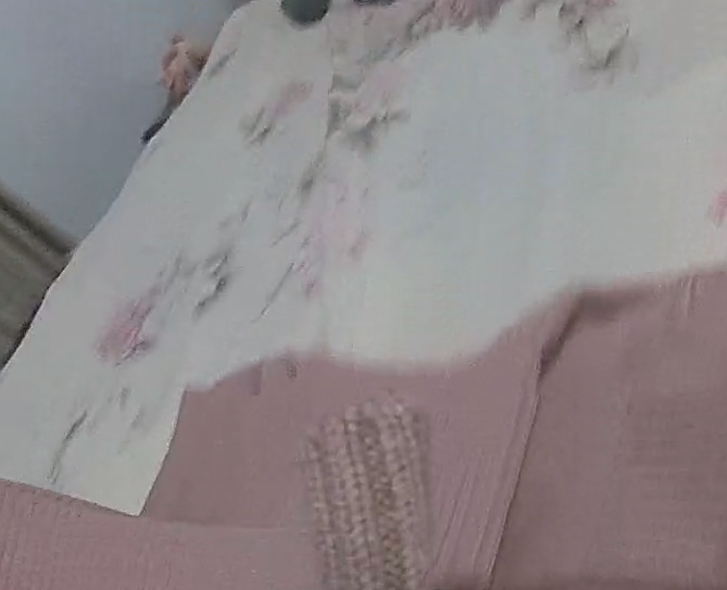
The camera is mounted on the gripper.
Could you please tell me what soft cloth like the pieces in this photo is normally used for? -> Soft cloth is normally used for making things such as clothing, bedding or covers.
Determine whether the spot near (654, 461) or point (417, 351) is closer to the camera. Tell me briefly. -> The spot near (654, 461) is the nearer one.
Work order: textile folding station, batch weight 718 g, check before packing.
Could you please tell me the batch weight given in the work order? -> 718 g
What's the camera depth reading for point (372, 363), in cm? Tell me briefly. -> Its depth is about 44.6cm.
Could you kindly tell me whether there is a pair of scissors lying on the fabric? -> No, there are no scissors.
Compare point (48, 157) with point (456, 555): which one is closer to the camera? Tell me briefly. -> The closer one is point (456, 555).
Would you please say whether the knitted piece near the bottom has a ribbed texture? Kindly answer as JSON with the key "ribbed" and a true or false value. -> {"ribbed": true}
